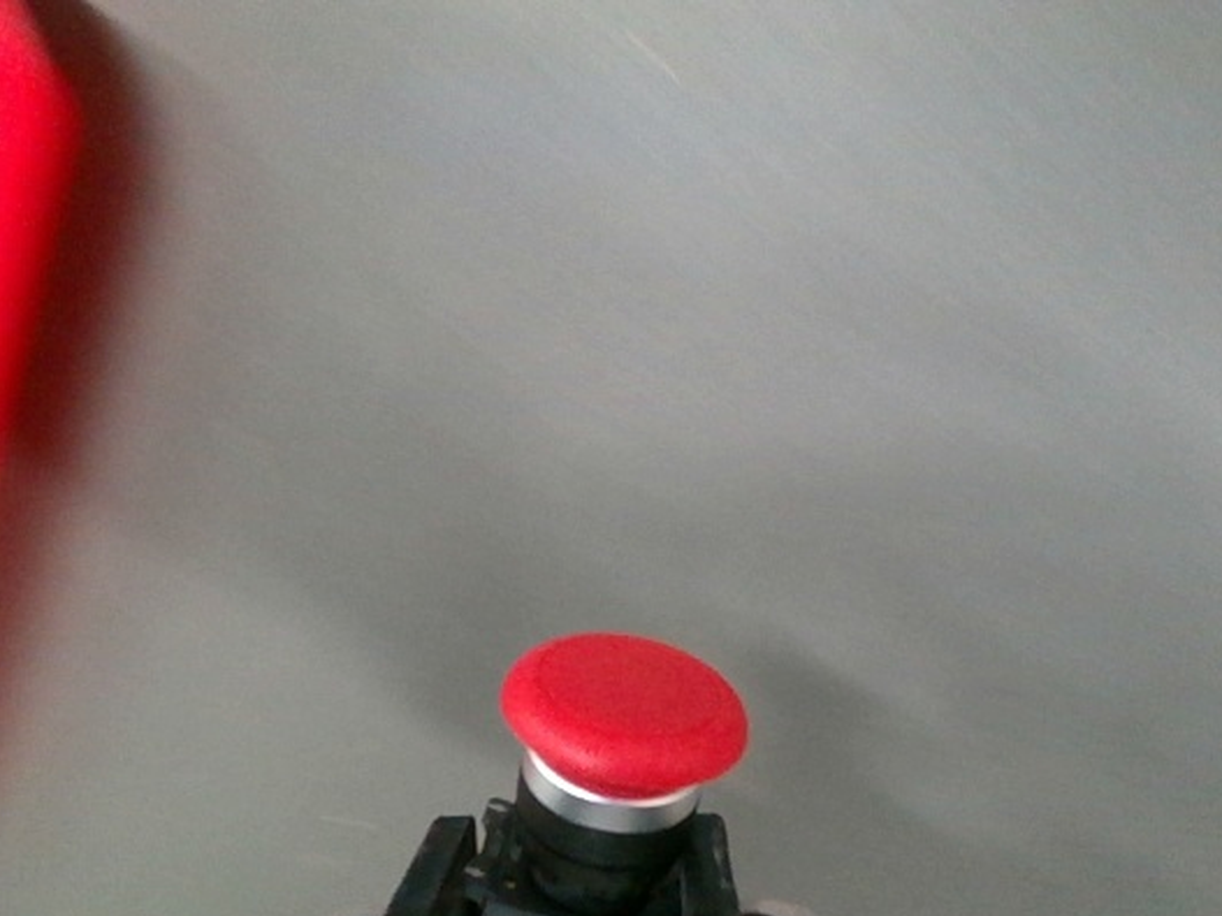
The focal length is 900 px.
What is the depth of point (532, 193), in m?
0.19
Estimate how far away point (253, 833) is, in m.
0.28
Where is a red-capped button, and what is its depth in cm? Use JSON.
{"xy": [631, 717], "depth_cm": 13.4}
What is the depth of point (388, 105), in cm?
19.6
